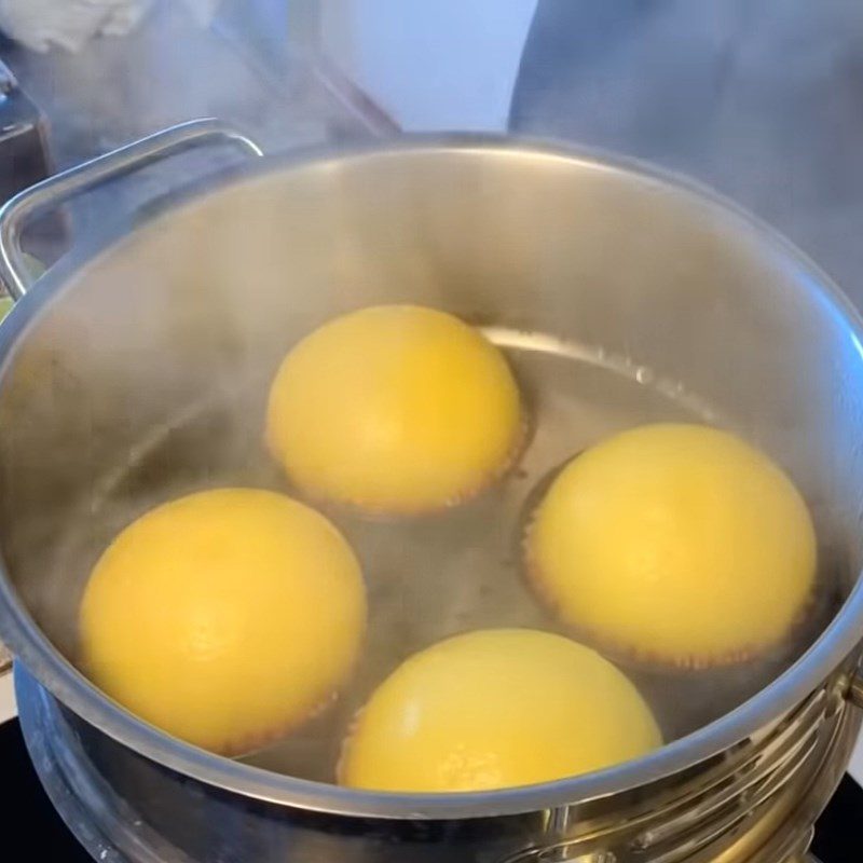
Could you estimate how far the yellow steamed bun at (494, 716) is from the camera? (in meters) Digits only.
Answer: 0.499
How far is pixel (804, 353) away from the yellow steamed bun at (494, 716)? (in meters) Digits only.
Answer: 0.187
dist pixel (534, 659) to pixel (484, 361)? (in meters) Digits only.
Answer: 0.140
Camera distance of pixel (804, 353)? (in meters) Digits only.
Answer: 0.618
